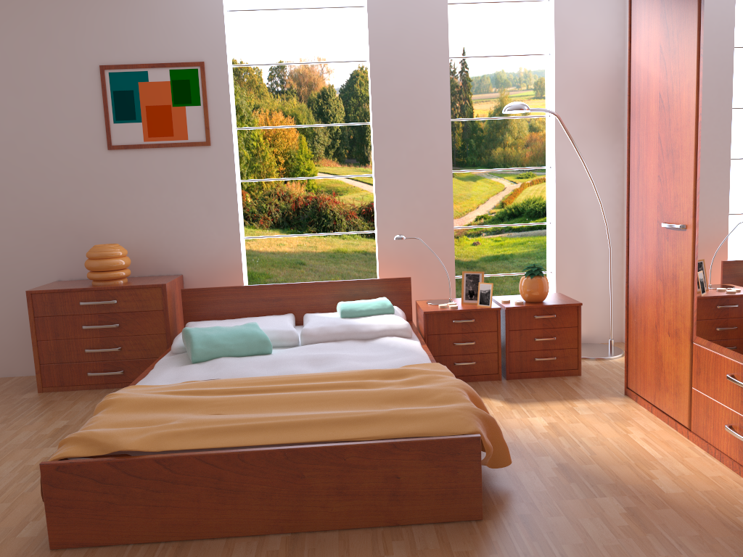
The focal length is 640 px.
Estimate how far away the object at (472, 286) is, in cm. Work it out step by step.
Edges: (473, 271), (472, 304)
True span ≈ 19.2 cm
Span in pixels = √((473 − 472)² + (304 − 271)²) = 33 px
Depth = focal length × true span / span in pixels = 640 × 19.2 / 33 = 372.4 cm
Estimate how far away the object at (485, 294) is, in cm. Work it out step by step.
Edges: (486, 283), (484, 306)
True span ≈ 13.5 cm
Span in pixels = √((486 − 484)² + (306 − 283)²) = 23 px
Depth = focal length × true span / span in pixels = 640 × 13.5 / 23 = 375.7 cm
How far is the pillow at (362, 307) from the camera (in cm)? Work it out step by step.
Edges: (337, 311), (393, 305)
True span ≈ 33.5 cm
Span in pixels = √((393 − 337)² + (311 − 305)²) = 56 px
Depth = focal length × true span / span in pixels = 640 × 33.5 / 56 = 382.9 cm
